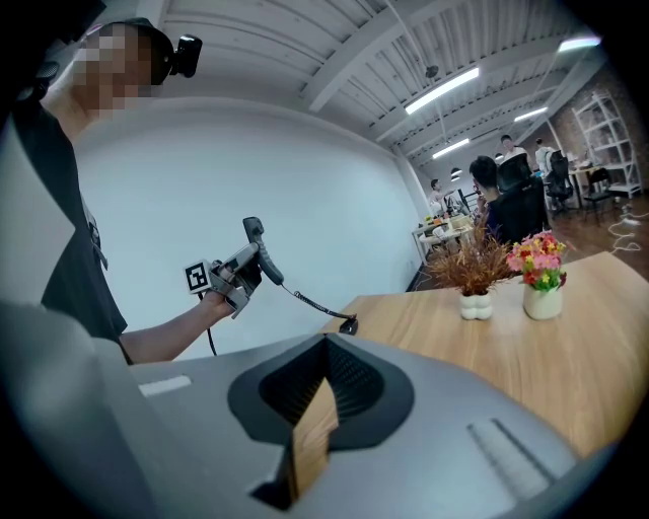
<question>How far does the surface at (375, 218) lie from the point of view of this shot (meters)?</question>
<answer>~1.992 m.</answer>
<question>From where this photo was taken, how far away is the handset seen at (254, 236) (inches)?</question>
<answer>~13.4 in.</answer>
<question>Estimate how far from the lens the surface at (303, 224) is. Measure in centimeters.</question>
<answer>~123.1 cm.</answer>
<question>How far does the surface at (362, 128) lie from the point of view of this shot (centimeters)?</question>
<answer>~239.7 cm.</answer>
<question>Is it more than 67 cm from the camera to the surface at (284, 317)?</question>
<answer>Yes.</answer>
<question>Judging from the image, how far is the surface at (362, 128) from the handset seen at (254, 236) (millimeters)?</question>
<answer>~3310 mm.</answer>
